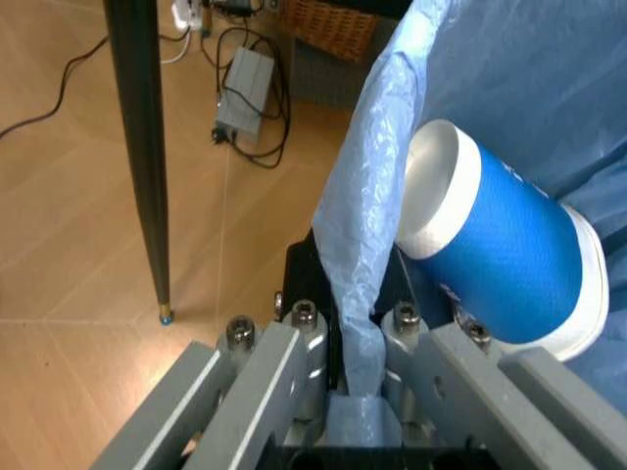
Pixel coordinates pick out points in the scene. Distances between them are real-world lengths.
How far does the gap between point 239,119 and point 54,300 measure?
595 millimetres

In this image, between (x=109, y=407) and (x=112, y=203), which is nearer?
(x=109, y=407)

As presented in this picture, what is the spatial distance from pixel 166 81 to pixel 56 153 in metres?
0.343

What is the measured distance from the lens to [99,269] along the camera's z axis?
0.793 metres

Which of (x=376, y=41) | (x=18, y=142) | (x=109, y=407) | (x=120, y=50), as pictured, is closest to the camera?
(x=120, y=50)

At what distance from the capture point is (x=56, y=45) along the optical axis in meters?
0.963

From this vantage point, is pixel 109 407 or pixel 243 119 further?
pixel 243 119

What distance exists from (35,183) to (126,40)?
0.763 meters

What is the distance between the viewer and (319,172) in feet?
3.380

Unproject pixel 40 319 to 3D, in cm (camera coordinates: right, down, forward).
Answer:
(-63.5, 14.2, 73.0)

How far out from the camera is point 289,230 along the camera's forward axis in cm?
94.4

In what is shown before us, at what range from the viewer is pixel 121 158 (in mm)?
897

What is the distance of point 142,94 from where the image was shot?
0.340m

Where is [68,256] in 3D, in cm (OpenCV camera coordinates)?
(-61.5, 3.3, 78.7)

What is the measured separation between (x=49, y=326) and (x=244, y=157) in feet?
1.925

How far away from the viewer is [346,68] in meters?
1.072

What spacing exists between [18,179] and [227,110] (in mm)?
561

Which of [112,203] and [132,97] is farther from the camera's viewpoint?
[112,203]

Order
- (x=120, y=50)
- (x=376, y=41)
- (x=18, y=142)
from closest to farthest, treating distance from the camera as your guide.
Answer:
(x=120, y=50)
(x=18, y=142)
(x=376, y=41)

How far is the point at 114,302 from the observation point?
30.62 inches

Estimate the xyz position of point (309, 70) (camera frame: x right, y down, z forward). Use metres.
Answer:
(-0.013, -0.418, 1.049)

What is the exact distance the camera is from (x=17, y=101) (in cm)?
88.1

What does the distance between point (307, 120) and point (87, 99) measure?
2.186 ft
